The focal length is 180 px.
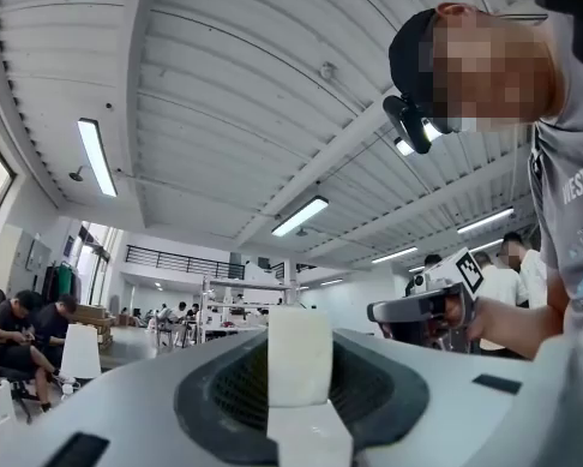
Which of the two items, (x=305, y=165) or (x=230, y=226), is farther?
(x=230, y=226)

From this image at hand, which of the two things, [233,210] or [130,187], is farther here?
[233,210]

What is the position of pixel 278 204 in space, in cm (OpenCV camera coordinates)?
(-18.1, -41.8, 261.2)

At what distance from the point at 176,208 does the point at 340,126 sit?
2.78 meters

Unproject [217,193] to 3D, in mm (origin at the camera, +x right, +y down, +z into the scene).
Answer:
(-1075, -583, 2537)

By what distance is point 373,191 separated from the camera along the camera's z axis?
8.391ft

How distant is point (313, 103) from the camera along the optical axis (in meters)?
1.43

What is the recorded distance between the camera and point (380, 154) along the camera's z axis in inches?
75.62

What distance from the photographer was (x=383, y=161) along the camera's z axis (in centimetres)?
202.6

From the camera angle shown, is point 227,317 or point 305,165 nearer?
point 305,165

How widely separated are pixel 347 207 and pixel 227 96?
2.31 m

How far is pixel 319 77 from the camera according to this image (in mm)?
1211

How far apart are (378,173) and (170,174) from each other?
107.11 inches

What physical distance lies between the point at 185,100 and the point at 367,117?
5.386ft

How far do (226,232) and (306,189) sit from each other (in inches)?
82.34

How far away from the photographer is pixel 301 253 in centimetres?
476.4

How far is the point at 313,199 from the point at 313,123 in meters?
0.86

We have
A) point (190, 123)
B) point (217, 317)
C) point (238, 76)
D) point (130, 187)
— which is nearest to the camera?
point (238, 76)

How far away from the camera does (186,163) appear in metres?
1.96

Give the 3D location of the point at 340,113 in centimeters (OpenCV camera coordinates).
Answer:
(44.9, -112.3, 150.5)

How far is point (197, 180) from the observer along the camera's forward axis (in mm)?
2249

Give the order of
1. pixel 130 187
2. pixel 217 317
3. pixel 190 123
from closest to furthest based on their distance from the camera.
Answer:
pixel 190 123
pixel 130 187
pixel 217 317

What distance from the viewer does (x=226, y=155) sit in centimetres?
192.0
